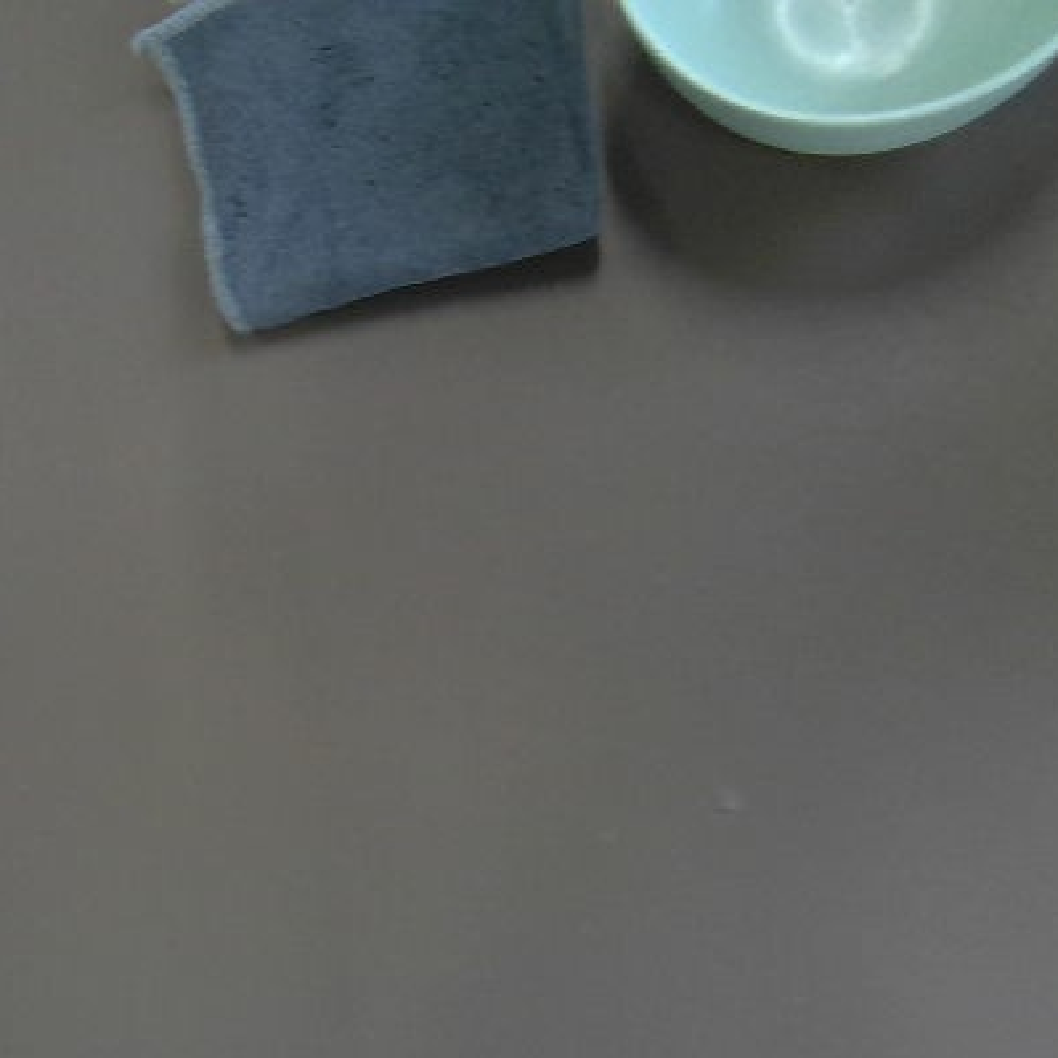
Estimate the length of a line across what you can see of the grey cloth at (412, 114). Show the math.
Physical size ≈ 12.8 cm
Opposite edges: (198, 173), (585, 68)
Apparent size = √((585 - 198)² + (173 - 68)²) = 401 px
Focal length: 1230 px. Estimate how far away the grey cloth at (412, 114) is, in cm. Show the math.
Depth = focal length × physical size / apparent size = 1230 × 12.8 / 401 = 39.3 cm
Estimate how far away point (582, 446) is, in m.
0.369
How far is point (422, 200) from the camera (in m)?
0.382
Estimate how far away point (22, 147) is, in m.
0.431
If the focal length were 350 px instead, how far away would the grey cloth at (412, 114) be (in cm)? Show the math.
Depth = focal length × physical size / apparent size = 350 × 12.8 / 401 = 11.2 cm
